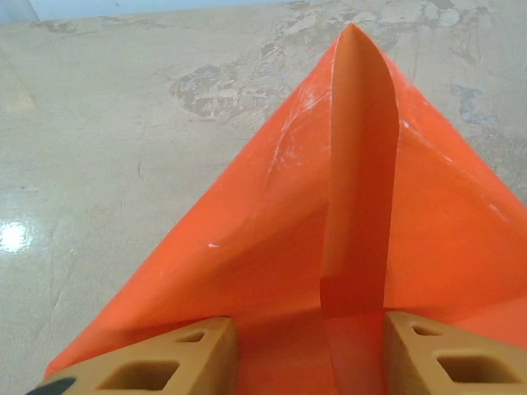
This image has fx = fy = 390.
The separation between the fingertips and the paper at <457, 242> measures 4.1 cm.
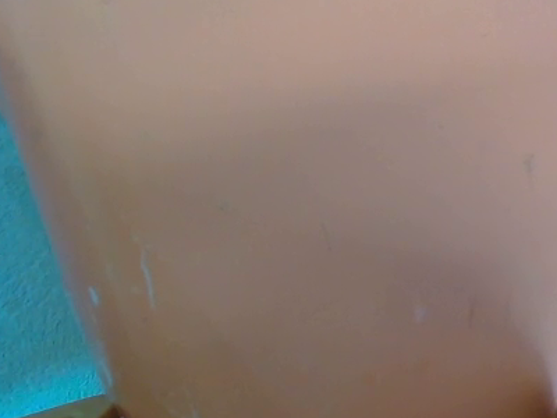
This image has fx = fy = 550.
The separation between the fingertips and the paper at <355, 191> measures 3.8 cm.
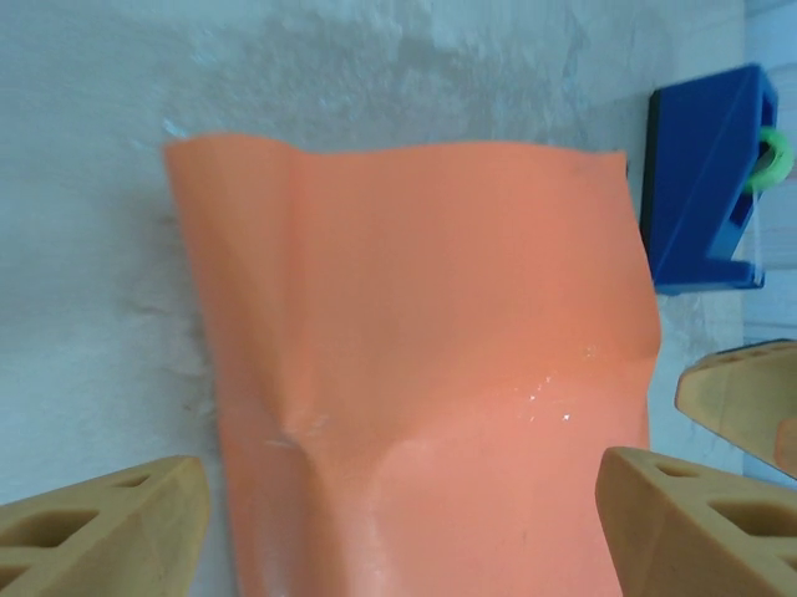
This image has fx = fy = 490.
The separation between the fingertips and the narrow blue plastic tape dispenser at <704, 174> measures 33.8 cm.
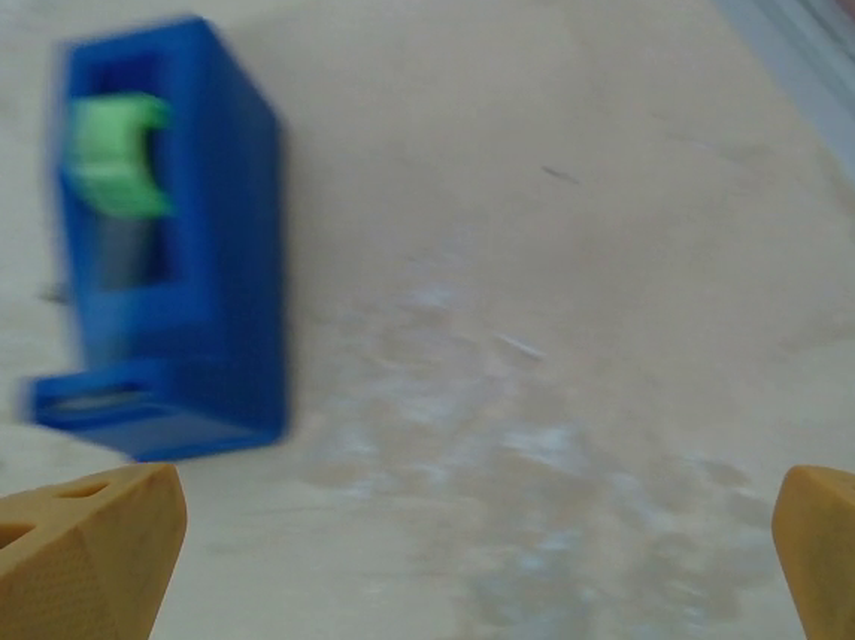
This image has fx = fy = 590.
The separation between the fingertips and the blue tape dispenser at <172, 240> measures 15.2 cm.
